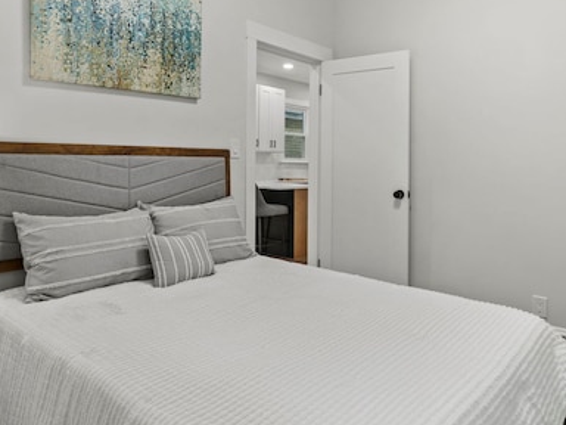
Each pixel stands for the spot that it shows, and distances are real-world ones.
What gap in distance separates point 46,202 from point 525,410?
214 centimetres

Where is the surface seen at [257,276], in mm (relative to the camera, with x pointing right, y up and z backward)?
(-120, -310, -2297)

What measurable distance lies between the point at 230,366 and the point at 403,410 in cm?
49

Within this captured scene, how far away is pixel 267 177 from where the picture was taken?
6316 mm

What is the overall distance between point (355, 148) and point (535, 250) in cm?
154

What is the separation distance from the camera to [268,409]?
1089mm

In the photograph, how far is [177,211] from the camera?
8.16 ft

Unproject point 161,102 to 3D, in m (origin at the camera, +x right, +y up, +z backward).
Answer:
(-0.72, 0.66, -2.77)

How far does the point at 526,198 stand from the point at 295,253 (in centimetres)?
296

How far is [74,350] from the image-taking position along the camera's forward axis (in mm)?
1467

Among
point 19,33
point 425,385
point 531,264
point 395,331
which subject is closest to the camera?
point 425,385

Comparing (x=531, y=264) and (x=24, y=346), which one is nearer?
(x=24, y=346)

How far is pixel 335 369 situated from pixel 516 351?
60 cm

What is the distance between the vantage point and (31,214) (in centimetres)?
220

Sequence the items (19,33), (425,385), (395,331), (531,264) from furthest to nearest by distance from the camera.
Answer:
(531,264), (19,33), (395,331), (425,385)

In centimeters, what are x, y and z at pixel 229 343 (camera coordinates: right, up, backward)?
(-16, -41, -149)

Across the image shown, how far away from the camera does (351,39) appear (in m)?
3.85

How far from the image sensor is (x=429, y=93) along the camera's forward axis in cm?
340

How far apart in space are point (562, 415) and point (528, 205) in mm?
1778

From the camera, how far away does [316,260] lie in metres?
4.04

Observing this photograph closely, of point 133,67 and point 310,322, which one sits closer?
point 310,322

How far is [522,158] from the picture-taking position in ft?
9.70

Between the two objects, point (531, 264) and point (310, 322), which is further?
point (531, 264)
